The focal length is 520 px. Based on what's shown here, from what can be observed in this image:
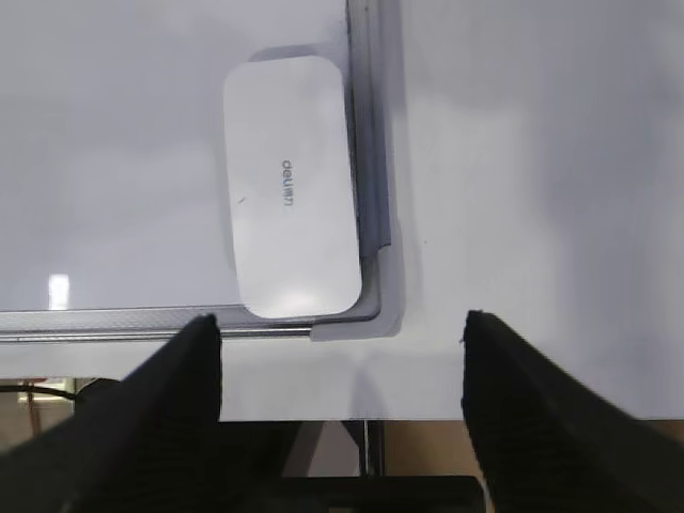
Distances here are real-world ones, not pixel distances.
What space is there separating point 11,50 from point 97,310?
0.16 m

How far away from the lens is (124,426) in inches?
2.97

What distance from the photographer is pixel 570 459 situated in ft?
0.23

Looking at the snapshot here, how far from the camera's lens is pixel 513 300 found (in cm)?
28.3

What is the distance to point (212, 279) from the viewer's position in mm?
287

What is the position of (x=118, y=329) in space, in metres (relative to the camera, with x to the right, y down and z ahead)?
(-0.122, 0.050, 0.286)

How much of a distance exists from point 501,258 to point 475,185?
42 mm

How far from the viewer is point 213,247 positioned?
0.29 m

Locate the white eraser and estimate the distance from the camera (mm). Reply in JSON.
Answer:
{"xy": [291, 187], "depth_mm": 254}

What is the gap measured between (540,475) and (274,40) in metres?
0.27

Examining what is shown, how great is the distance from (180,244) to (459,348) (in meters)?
0.16

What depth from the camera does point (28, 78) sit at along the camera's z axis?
309 mm

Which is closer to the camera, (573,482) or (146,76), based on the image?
(573,482)

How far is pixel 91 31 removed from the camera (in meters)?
0.31

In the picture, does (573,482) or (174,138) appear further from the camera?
(174,138)

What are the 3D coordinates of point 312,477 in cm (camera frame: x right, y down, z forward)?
(-1.8, 13.8, 30.3)

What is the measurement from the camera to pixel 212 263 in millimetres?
289
